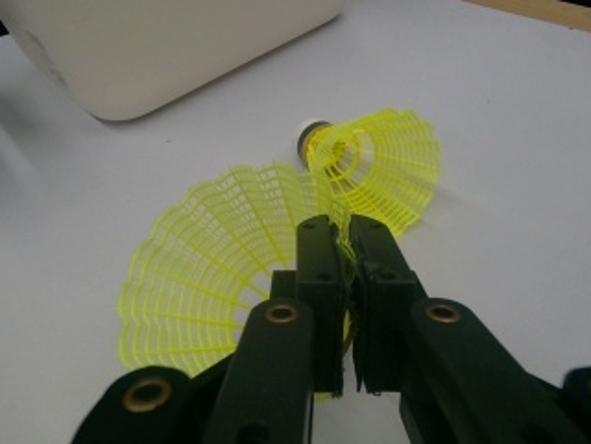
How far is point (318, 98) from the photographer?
0.912ft

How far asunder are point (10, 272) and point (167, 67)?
15.2 cm

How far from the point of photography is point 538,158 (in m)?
0.220

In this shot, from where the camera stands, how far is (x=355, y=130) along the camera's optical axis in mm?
181

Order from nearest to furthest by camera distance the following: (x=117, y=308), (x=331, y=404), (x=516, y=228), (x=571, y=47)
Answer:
1. (x=331, y=404)
2. (x=117, y=308)
3. (x=516, y=228)
4. (x=571, y=47)

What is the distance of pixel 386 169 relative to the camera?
8.06 inches

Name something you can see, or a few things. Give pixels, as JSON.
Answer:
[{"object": "held shuttlecock", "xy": [220, 269]}]

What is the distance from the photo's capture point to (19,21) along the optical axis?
0.243m

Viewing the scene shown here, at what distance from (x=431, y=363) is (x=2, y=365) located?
0.184 meters

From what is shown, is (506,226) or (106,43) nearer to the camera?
(506,226)

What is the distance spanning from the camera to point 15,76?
1.108 feet

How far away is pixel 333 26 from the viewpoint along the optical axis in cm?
34.8

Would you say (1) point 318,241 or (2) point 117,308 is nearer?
(1) point 318,241

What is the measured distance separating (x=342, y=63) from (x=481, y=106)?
0.354ft

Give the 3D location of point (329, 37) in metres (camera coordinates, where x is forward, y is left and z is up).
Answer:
(0.335, -0.029, 0.154)

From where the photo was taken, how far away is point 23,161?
0.859 ft

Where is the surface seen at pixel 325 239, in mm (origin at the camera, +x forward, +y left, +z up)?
(98, -8, -4)

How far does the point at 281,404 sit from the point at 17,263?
20.8cm
